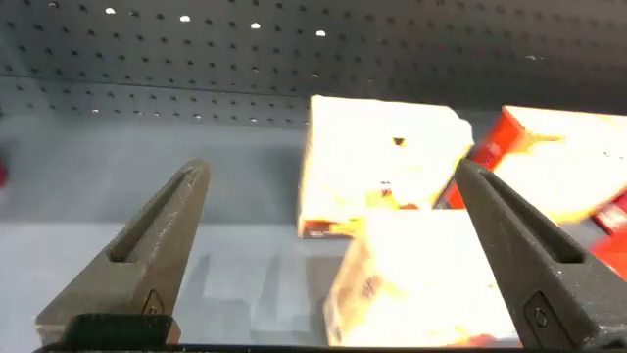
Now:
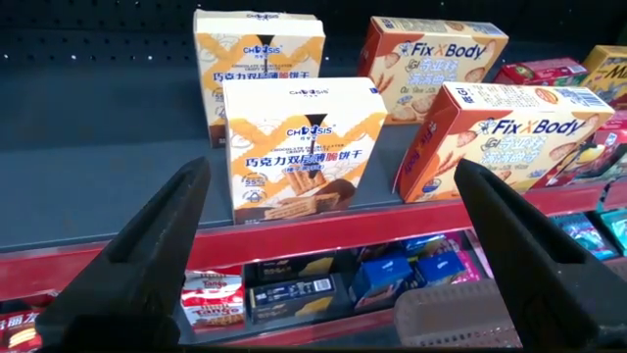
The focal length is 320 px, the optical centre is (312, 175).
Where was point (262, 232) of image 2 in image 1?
out of view
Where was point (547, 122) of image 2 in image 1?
out of view
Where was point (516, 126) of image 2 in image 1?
out of view
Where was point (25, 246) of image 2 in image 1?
out of view
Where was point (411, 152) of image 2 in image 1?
hidden
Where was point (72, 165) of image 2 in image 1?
hidden
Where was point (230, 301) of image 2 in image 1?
out of view
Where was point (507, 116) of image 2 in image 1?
out of view
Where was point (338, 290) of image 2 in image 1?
out of view
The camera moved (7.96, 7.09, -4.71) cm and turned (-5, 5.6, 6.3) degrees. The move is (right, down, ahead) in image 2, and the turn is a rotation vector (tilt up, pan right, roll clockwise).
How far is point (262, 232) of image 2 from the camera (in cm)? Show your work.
Same point in image 1: out of view, so can't triangulate
Estimated depth: about 31.5 cm
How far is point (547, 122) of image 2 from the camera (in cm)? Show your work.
Same point in image 1: out of view, so can't triangulate
Estimated depth: about 29.7 cm
